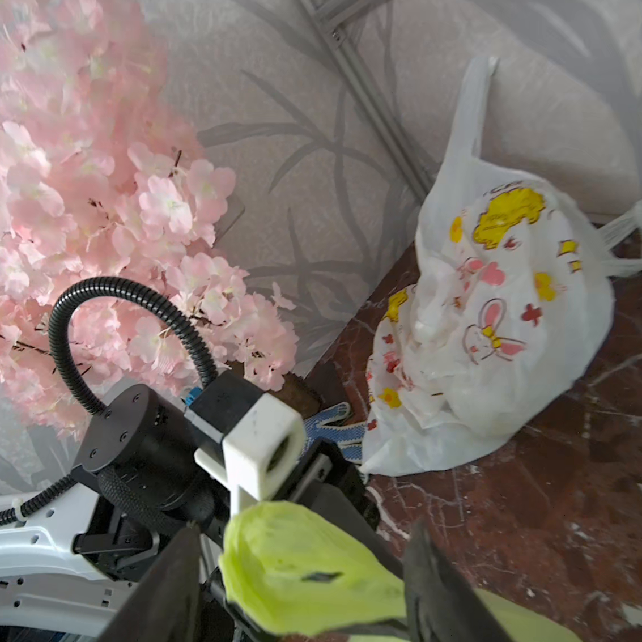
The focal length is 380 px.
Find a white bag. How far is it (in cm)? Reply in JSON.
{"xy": [532, 351], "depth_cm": 36.9}
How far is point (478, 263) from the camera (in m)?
0.447
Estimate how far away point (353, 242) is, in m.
0.806
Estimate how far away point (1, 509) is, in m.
0.302
